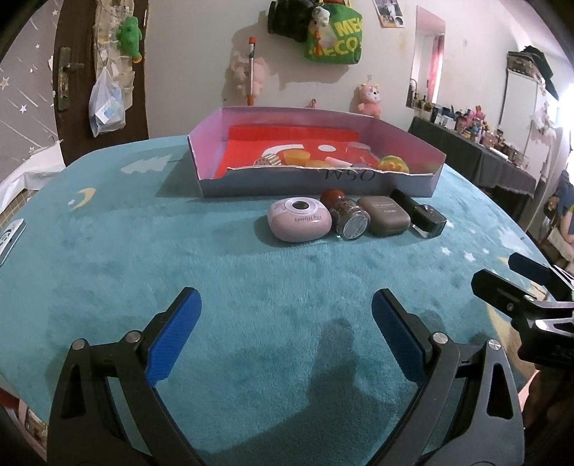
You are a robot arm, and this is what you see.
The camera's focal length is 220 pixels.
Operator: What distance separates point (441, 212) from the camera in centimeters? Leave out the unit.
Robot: 23.9
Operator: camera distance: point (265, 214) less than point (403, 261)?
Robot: Nope.
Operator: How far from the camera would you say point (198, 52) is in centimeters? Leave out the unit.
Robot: 90.0
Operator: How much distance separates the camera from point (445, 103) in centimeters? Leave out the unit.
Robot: 119.3
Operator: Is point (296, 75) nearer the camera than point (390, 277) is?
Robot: Nope.
